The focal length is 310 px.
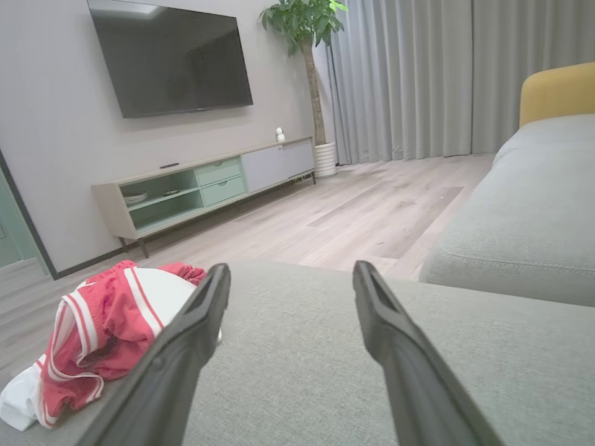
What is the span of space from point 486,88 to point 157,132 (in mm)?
3140

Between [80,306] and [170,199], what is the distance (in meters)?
1.96

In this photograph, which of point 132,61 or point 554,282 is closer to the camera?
point 554,282

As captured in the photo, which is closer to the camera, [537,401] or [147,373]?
[147,373]

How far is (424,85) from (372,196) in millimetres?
1859

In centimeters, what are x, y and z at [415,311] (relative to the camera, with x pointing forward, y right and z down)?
(34.5, 13.4, 10.2)

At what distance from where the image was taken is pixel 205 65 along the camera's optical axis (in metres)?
2.56

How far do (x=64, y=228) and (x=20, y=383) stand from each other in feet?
6.43

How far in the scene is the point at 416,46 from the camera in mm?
3413

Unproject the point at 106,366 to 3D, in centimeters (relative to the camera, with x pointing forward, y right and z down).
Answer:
(31.8, -21.4, 16.0)

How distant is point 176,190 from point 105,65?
926 millimetres

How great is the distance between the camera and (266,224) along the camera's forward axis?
218.5 cm

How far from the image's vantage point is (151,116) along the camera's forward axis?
2.23 m

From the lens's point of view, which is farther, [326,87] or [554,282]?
[326,87]

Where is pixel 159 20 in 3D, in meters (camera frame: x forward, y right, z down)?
(2.235, -0.992, -1.459)

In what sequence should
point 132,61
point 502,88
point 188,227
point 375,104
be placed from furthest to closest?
point 375,104 > point 502,88 > point 188,227 > point 132,61

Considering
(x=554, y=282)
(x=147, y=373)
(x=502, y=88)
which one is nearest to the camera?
(x=147, y=373)

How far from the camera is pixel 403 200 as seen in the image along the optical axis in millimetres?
2168

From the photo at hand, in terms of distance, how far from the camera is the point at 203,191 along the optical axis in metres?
2.27

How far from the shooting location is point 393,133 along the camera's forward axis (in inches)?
151.26

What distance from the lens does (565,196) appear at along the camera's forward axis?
64.4cm

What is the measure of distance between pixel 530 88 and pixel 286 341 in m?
2.81

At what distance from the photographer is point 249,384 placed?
0.907 ft
